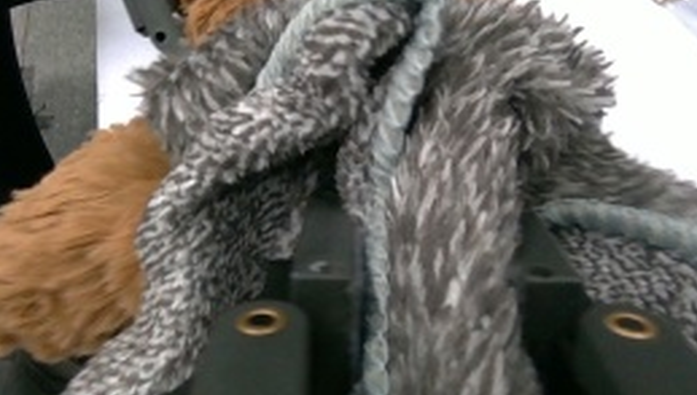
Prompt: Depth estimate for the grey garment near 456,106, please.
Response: about 88 mm

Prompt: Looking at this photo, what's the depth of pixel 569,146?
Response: about 104 mm

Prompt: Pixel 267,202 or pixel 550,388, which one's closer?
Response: pixel 550,388

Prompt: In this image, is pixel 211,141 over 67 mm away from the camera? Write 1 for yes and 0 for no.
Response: 1

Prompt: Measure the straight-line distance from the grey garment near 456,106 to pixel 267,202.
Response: about 38 mm

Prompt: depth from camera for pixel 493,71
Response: about 90 mm

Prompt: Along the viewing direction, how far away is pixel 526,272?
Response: about 80 mm

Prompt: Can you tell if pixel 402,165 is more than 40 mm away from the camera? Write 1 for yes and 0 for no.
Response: 1

